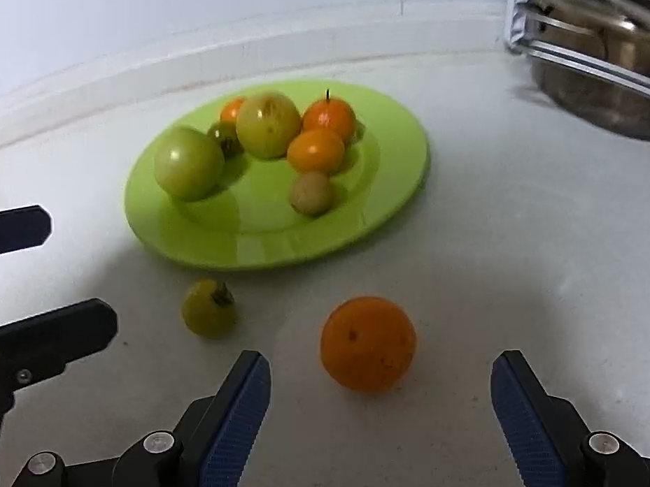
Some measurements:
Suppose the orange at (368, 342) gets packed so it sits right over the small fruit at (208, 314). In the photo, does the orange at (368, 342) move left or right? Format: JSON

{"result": "left"}

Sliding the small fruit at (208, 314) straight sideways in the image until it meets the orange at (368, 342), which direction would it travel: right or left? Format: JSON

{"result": "right"}

